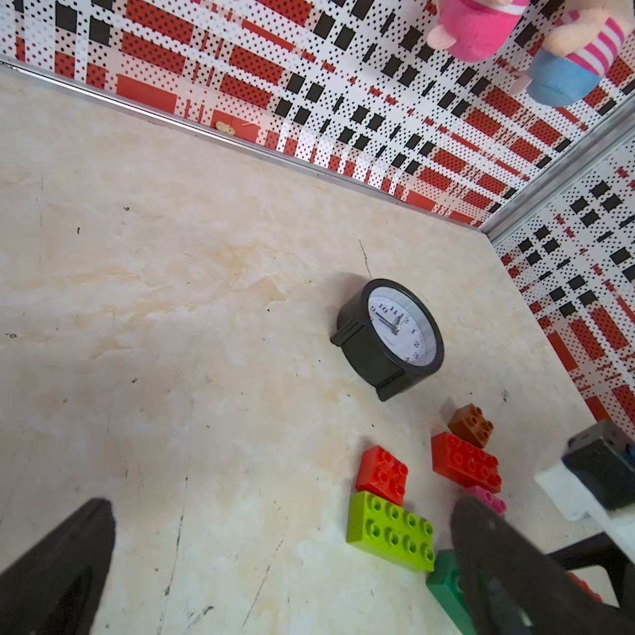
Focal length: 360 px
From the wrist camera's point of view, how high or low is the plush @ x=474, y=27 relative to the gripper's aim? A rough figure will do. 162 mm up
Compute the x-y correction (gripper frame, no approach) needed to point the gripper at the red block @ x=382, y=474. 80 mm right; 142 mm down
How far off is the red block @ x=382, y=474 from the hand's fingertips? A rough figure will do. 210 mm
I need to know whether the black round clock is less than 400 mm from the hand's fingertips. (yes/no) Yes
